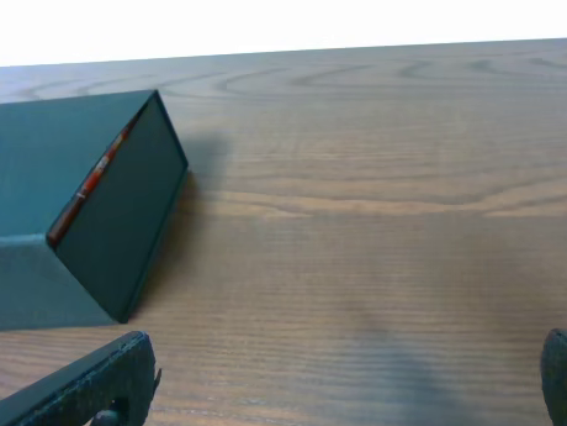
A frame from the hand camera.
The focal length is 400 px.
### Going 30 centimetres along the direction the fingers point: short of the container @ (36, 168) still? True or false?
False

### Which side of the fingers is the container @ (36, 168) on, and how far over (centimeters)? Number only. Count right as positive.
-19.9

